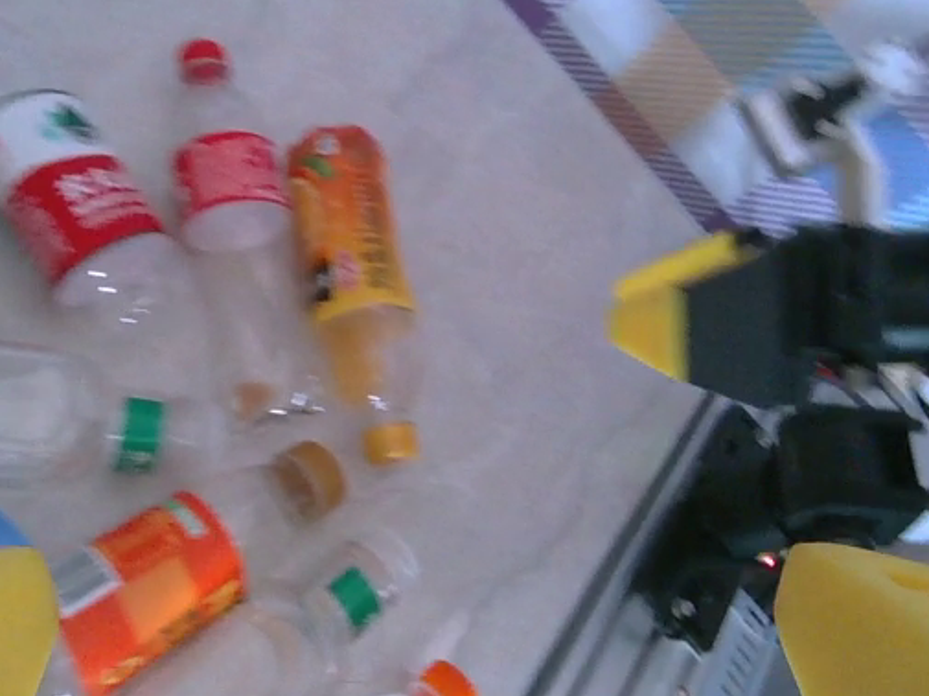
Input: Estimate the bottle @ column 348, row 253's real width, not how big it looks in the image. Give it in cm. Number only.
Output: 5.6
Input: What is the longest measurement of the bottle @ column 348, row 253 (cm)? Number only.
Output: 20.1
